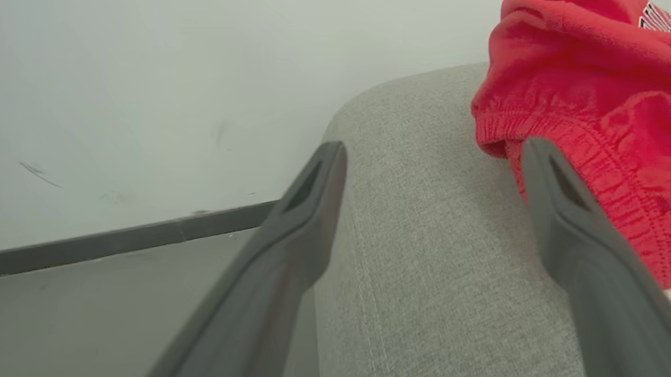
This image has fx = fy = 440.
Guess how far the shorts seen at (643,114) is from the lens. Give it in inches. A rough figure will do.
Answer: 6 inches
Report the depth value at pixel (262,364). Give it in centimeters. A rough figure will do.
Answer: 7 centimeters
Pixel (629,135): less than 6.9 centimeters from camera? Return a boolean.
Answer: False
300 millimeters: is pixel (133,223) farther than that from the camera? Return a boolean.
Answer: True
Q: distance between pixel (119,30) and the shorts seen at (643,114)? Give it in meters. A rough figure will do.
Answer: 0.63 meters
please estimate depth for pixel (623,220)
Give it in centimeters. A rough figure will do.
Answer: 14 centimeters
